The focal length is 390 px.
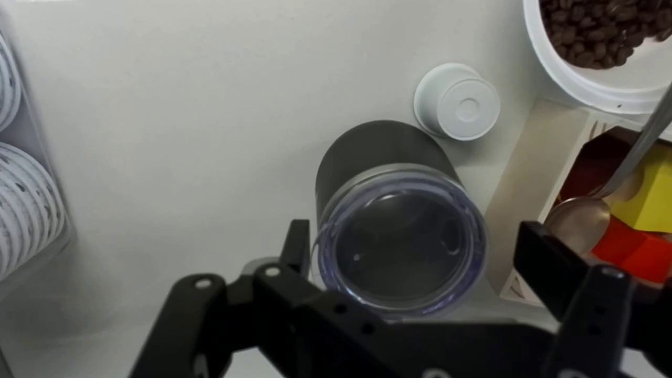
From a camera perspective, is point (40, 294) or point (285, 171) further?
point (40, 294)

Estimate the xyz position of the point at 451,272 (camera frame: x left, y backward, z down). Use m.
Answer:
(-0.054, -0.183, 0.039)

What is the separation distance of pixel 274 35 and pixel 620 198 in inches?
10.80

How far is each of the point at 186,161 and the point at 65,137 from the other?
0.085 metres

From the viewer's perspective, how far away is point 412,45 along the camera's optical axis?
0.839 ft

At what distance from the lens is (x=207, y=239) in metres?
0.312

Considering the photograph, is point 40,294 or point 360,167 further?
point 40,294

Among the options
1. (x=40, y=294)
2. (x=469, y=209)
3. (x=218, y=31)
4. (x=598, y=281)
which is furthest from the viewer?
(x=40, y=294)

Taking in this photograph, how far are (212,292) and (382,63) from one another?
0.668ft

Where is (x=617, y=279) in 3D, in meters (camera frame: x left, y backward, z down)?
(-0.080, -0.111, 0.025)

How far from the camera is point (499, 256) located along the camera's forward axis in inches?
10.70

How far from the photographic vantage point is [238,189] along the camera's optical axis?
295mm

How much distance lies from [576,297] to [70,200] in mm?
333

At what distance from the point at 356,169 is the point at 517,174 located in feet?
0.480

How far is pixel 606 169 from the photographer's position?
0.855ft

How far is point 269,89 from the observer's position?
26.6 cm

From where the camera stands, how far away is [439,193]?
17.1cm

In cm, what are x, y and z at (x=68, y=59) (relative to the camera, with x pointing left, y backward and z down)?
(17.9, -25.6, -8.7)

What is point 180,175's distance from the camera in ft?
0.950

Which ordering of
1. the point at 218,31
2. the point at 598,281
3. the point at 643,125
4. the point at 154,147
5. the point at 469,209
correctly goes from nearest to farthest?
the point at 598,281 → the point at 469,209 → the point at 643,125 → the point at 218,31 → the point at 154,147

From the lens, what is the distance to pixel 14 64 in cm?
25.1

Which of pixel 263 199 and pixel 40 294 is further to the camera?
pixel 40 294

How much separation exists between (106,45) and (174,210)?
0.123 metres
